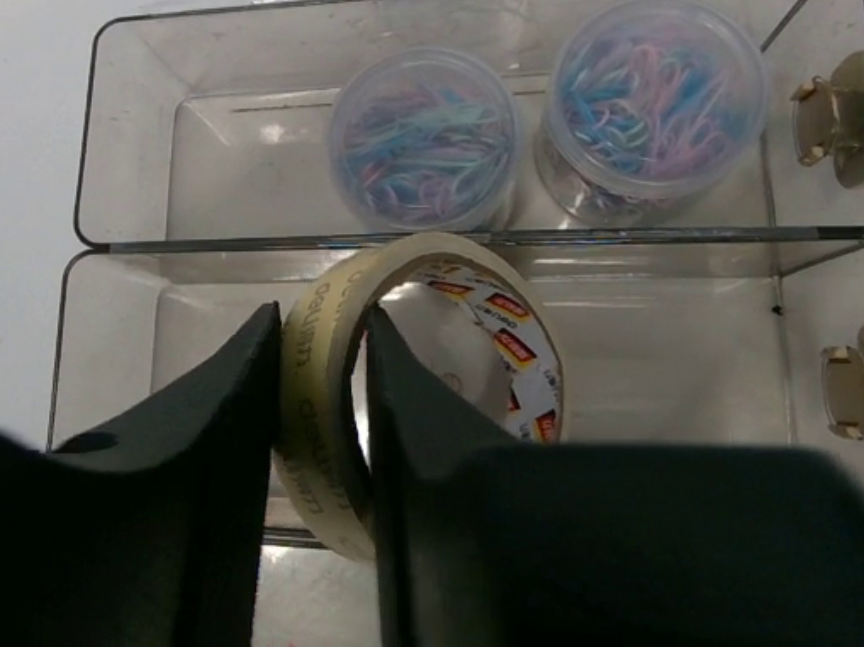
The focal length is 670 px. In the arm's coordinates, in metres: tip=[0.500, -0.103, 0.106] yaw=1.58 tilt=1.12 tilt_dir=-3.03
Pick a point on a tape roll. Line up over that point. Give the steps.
Tape roll: pixel (323, 393)
Going straight down, the gripper lands at: (322, 322)
Gap right in the image: about 0.007 m
Gap up in the image: about -0.015 m
Image right, in the arm's axes = (cos(yaw), sin(yaw)) = (cos(1.58), sin(1.58)) = (-0.009, 1.000)
Image up, in the arm's axes = (-sin(yaw), cos(yaw)) = (-1.000, -0.009)
Move = gap right * image right + gap up * image up = 0.007 * (-0.009, 1.000) + (-0.015) * (-1.000, -0.009) = (0.015, 0.007) m
Target = tip + move = (0.500, -0.103) + (0.015, 0.007) = (0.515, -0.096) m
Length of the move = sqrt(0.015^2 + 0.007^2) = 0.017 m
Lined up before moving (within 0.02 m)? 0.017 < 0.02, so yes
